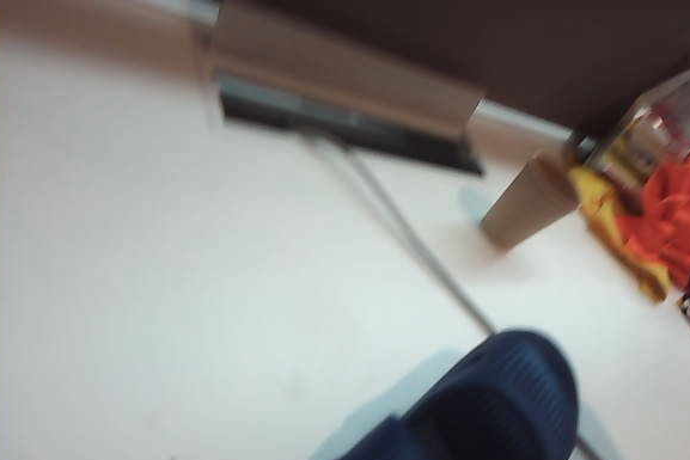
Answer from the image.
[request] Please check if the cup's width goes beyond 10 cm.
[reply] no
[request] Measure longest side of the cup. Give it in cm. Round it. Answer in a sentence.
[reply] The longest measurement of the cup is around 11 cm.
